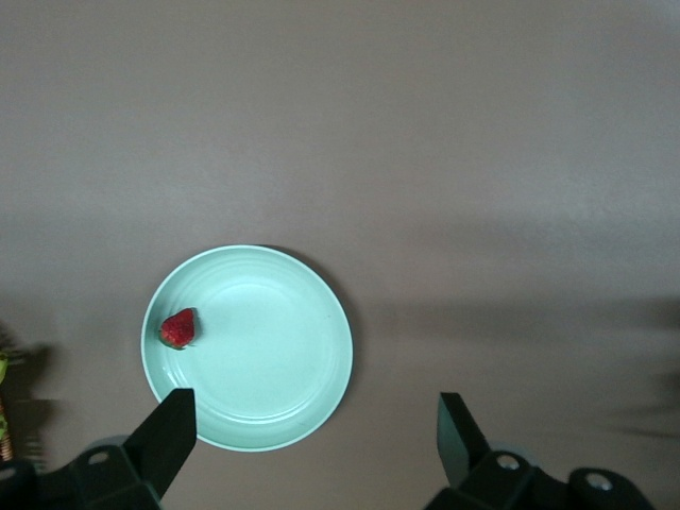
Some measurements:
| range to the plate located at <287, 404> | 0.40 meters |
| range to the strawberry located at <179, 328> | 0.38 meters |
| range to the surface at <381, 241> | 0.39 meters |
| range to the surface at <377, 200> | 0.39 meters |
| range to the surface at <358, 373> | 0.40 meters |
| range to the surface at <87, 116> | 0.39 meters |
